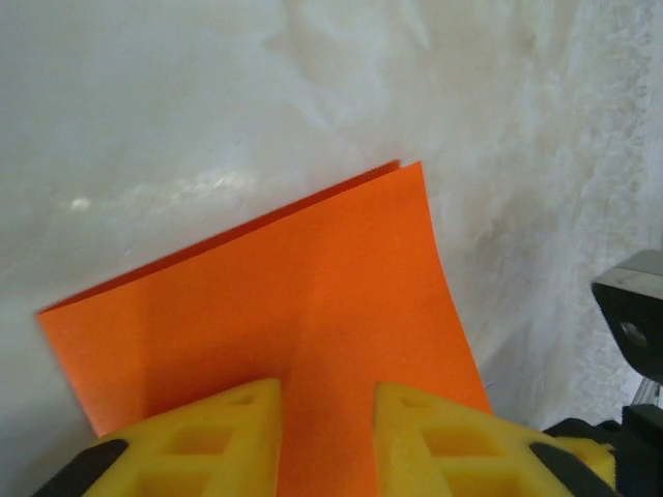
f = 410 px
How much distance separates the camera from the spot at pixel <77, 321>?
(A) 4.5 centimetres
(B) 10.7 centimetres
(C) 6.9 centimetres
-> C
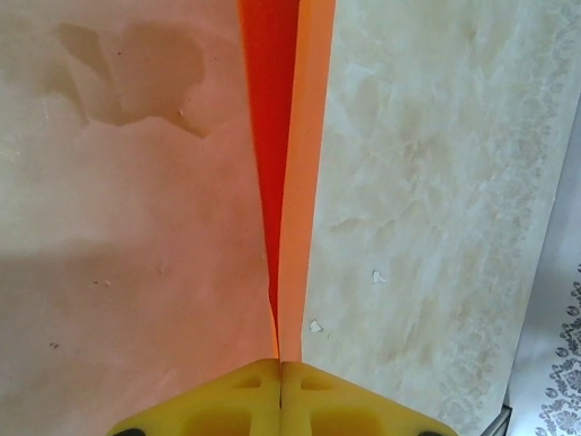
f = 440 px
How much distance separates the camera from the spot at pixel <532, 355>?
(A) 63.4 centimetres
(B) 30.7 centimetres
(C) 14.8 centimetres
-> A
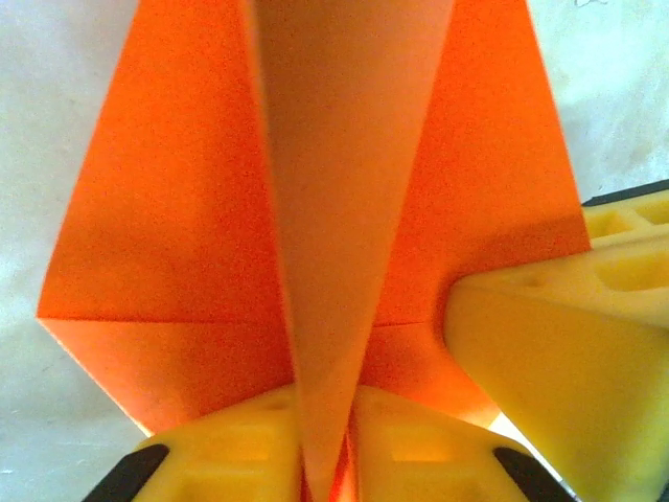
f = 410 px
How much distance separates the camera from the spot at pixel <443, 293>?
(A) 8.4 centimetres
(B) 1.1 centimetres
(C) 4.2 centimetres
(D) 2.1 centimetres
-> A
